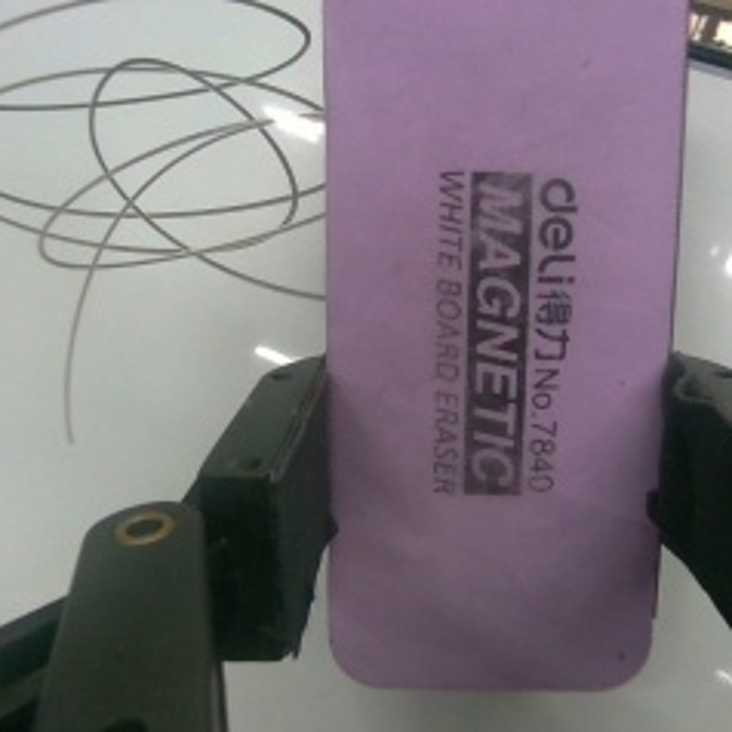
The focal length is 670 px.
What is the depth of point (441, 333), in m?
0.092
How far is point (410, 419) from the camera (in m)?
0.095
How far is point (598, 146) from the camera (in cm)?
8.7
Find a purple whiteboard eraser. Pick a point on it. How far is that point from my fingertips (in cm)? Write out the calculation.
Where the fingertips would meet: pixel (488, 407), depth ≈ 11.2 cm
Purple whiteboard eraser: pixel (502, 321), depth ≈ 9.2 cm
Ahead = object depth - fingertip depth = 9.2 - 11.2 = -2.0 cm
Right of the fingertips ≈ 0.0 cm
Down from the fingertips ≈ -1.3 cm
Straight-line distance = √(ahead² + right² + down²) = √((-2.0)² + 0.0² + (-1.3)²) = 2.4 cm
